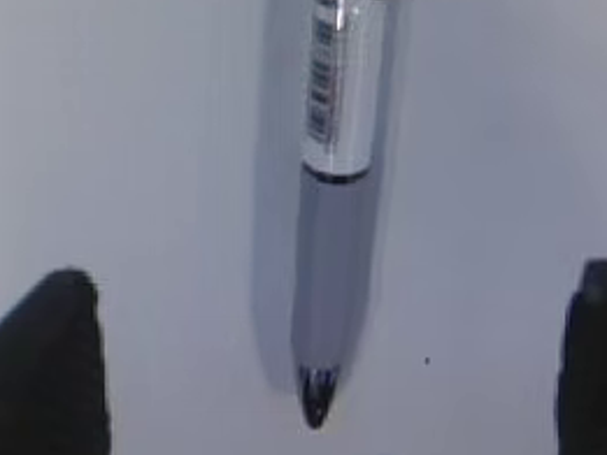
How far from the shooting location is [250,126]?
196 mm

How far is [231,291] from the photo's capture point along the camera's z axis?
21.4 centimetres

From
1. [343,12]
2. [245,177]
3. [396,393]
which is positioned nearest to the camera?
[343,12]

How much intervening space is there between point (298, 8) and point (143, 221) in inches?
1.95

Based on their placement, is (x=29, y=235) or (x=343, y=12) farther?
(x=29, y=235)

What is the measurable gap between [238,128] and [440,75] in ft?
0.118

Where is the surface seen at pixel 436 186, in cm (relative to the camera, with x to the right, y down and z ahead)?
(2.3, -0.7, 20.2)

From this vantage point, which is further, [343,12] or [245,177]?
[245,177]

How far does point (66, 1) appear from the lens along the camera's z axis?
18.4 centimetres

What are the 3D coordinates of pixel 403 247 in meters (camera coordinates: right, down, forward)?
(0.018, 0.004, 0.209)

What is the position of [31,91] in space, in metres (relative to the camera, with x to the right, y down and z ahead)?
(-0.046, -0.023, 0.193)

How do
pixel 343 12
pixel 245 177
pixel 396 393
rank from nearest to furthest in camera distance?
pixel 343 12 < pixel 245 177 < pixel 396 393

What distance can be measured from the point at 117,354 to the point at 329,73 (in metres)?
0.075

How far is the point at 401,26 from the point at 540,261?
2.11 inches

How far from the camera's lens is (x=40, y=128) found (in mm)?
197

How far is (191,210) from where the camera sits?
8.07 inches

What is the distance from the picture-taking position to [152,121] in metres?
0.196

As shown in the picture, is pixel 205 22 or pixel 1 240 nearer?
pixel 205 22

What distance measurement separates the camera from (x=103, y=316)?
21.8 centimetres

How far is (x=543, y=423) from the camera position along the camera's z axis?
23.1 centimetres

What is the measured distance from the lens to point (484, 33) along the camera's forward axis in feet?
0.611

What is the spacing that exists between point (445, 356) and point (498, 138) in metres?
0.048

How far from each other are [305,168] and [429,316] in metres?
0.044
